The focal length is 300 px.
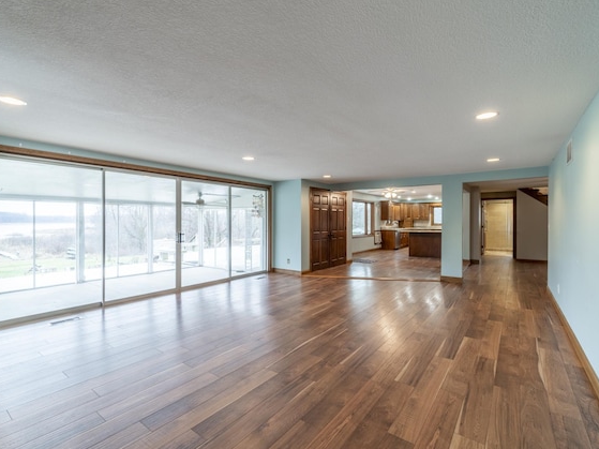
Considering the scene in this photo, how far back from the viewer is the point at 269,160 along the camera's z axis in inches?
198

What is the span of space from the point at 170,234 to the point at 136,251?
1050mm

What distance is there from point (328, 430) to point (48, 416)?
6.20 ft

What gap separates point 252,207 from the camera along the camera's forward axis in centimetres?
742

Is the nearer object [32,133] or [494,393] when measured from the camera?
[494,393]

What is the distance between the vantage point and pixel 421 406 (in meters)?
2.13

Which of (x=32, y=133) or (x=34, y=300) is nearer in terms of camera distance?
(x=32, y=133)

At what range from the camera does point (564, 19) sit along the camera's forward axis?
1.50 m

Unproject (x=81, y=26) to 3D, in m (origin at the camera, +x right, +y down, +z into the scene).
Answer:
(-1.13, -1.03, 1.53)

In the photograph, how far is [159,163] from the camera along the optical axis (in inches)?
204

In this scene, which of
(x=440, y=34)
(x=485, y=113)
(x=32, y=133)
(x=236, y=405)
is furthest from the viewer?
(x=32, y=133)

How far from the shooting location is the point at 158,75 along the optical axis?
2.08m

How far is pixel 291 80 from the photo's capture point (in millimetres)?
2153

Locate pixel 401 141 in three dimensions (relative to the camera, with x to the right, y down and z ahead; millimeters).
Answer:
(1307, -1065, 3876)

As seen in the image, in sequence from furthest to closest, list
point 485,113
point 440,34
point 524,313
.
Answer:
point 524,313
point 485,113
point 440,34

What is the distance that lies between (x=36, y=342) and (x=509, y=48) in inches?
196

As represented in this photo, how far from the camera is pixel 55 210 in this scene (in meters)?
5.26

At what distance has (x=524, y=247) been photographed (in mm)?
9552

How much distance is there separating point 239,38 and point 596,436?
3147 mm

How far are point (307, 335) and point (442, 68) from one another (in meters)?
2.85

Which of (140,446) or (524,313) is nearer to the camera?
(140,446)

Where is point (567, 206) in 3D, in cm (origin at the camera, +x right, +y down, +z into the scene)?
(318, -22, 362)

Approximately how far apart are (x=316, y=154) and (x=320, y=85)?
241 cm
